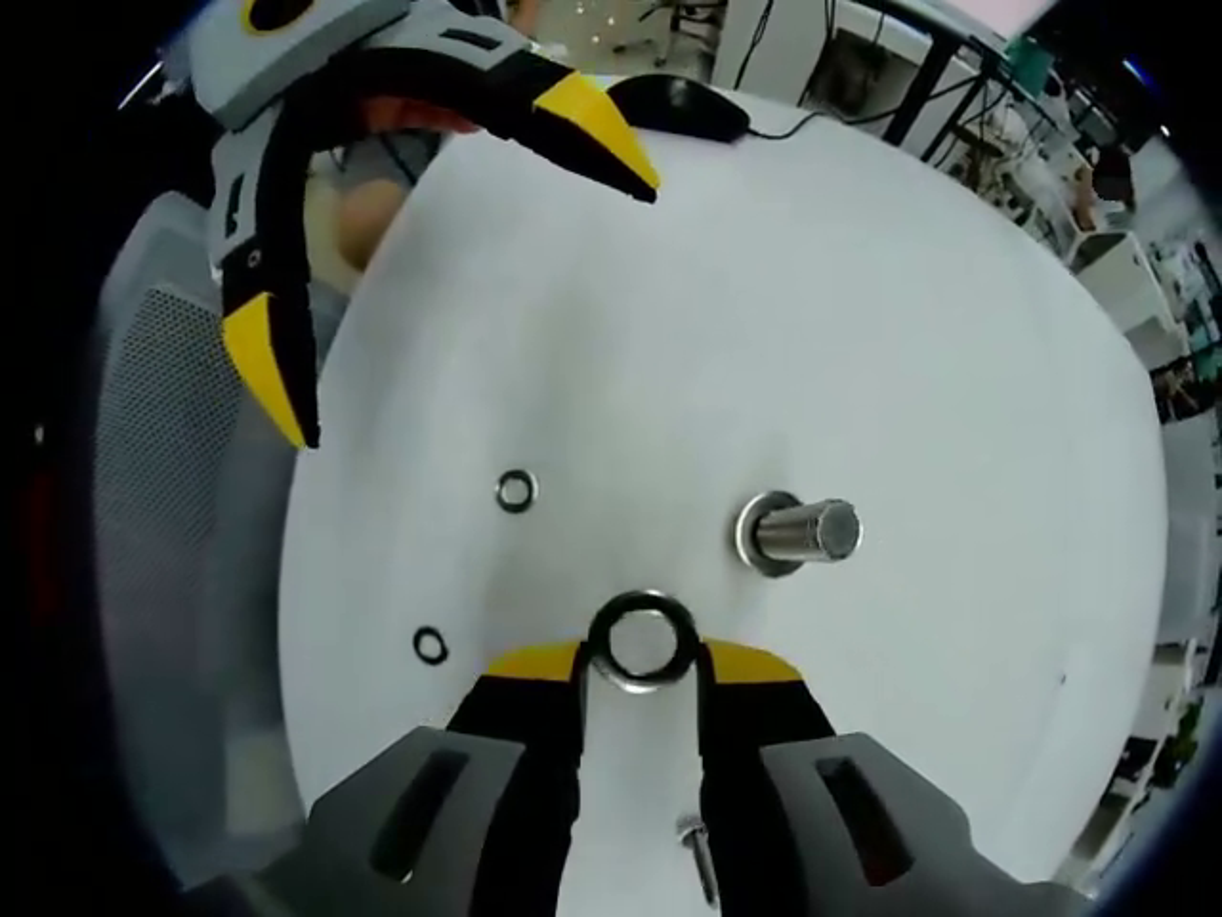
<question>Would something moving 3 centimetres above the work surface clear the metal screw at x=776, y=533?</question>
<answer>nope</answer>
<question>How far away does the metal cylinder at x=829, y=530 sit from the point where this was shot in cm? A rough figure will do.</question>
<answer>approximately 11 centimetres</answer>
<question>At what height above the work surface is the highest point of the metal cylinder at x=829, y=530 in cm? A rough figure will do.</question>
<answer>approximately 7 centimetres</answer>
